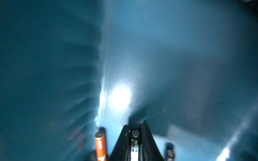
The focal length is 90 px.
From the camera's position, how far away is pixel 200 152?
0.087 m

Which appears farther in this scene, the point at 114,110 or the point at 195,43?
the point at 114,110

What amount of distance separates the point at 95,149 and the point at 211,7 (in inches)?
6.47

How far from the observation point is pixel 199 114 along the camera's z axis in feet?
0.258

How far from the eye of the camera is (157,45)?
71 millimetres

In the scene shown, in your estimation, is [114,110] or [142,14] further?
[114,110]

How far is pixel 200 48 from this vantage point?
67 mm

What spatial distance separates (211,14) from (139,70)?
6.1 cm

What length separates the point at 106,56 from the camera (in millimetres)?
82

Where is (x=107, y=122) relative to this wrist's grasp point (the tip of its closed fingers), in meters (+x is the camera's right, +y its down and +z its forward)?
(-0.031, -0.007, 0.004)

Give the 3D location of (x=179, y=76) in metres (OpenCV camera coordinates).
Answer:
(0.039, -0.002, 0.074)

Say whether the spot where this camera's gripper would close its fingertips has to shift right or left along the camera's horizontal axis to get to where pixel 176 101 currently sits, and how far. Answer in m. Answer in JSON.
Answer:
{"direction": "right", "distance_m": 0.035}

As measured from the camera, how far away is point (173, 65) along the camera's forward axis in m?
0.073

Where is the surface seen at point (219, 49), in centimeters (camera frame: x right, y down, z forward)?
(6.3, -2.0, 6.5)

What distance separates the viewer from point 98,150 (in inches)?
3.77

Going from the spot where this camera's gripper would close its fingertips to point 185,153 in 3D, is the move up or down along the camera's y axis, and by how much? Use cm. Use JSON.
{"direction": "down", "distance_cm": 1.8}

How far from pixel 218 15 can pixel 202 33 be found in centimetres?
1.3

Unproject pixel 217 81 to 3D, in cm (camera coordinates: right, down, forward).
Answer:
(6.7, 0.2, 7.0)

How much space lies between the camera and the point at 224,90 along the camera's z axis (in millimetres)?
71

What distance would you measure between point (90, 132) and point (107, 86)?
2.04 inches

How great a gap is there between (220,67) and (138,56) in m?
0.062

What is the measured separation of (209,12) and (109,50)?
0.252 feet

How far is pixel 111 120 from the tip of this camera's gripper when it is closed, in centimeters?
2.8

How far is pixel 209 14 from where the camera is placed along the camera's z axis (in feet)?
0.200
